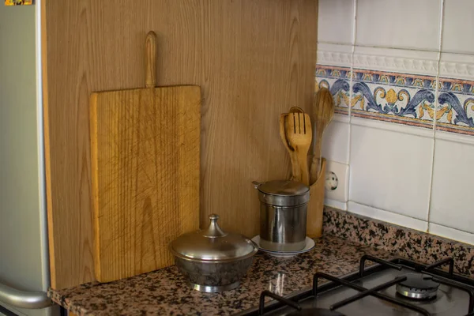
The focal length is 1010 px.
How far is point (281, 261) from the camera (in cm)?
205.3
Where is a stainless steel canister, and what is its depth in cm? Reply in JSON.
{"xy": [283, 215], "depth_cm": 204.7}
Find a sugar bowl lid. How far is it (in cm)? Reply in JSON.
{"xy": [212, 245], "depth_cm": 188.9}
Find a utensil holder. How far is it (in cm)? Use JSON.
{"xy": [316, 205], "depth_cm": 217.0}
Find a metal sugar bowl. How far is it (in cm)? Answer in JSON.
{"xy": [213, 257], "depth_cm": 186.5}
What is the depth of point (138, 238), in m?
1.94
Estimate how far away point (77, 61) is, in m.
1.83
